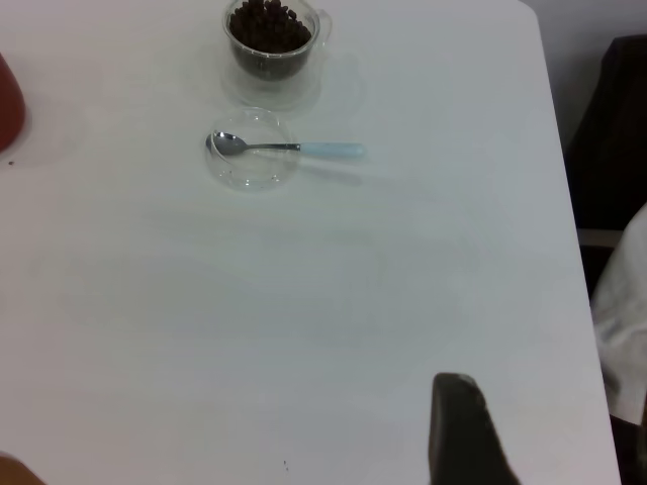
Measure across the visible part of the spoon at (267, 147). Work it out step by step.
Real size ≈ 14.5 cm
Edge pixels: (206, 142), (361, 155)
Size in the image = sqrt((361 - 206)^2 + (155 - 142)^2) = 156 px
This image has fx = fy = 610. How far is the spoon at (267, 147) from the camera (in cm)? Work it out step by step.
Distance = focal length * real size / size in the image = 610 * 14.5 / 156 = 56.7 cm
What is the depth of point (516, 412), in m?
0.473
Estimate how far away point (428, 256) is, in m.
0.536
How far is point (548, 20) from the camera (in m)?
0.796
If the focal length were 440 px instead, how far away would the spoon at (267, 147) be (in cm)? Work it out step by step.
Distance = focal length * real size / size in the image = 440 * 14.5 / 156 = 40.9 cm
